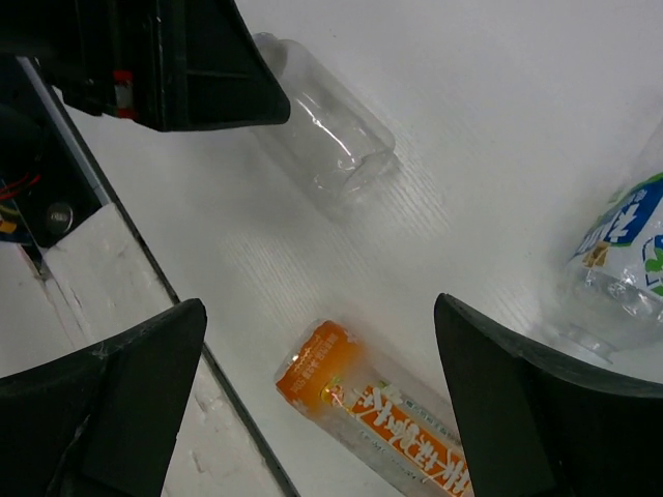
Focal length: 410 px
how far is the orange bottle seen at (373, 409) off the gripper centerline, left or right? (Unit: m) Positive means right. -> +0.030
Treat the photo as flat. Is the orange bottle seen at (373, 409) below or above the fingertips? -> below
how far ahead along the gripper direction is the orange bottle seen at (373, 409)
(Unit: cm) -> 0.7
